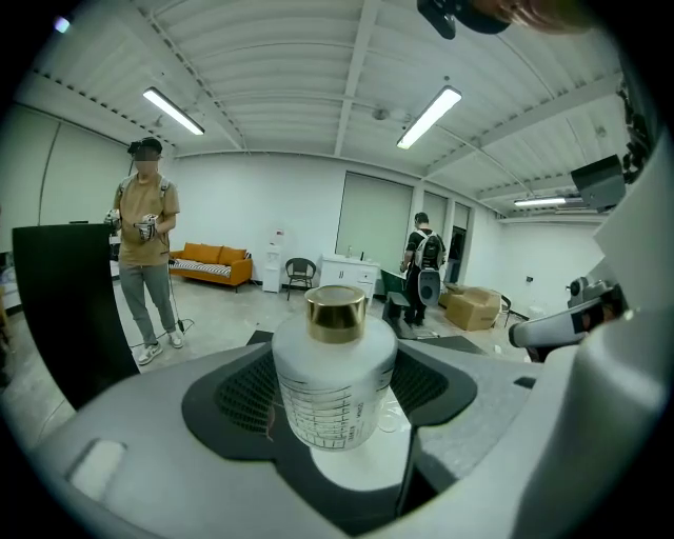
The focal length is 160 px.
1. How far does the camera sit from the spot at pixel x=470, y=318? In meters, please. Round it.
2.05 meters
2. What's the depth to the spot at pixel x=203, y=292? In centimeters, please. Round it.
217 centimeters
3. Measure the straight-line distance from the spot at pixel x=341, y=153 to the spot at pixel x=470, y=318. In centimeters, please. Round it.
367 centimeters
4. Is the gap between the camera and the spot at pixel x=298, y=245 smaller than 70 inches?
no
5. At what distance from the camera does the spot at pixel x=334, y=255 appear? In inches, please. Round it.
124 inches
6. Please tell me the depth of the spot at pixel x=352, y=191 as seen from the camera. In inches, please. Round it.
122 inches
